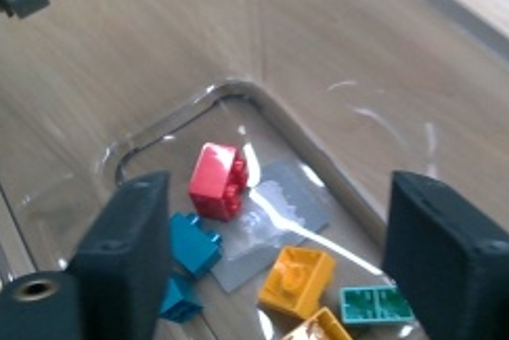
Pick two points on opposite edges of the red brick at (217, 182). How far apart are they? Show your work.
Actual size ≈ 4.0 cm
Edge pixels: (209, 216), (228, 145)
Apparent size = √((228 - 209)² + (216 - 145)²) = 73 px
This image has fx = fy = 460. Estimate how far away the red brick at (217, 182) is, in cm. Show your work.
Depth = focal length · actual size / apparent size = 460 · 4.0 / 73 = 25.2 cm
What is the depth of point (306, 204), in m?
0.262
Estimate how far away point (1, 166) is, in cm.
14.8
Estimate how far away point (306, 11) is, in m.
0.236
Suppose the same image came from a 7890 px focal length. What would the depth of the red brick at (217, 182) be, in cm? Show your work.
Depth = focal length · actual size / apparent size = 7890 · 4.0 / 73 = 432.3 cm
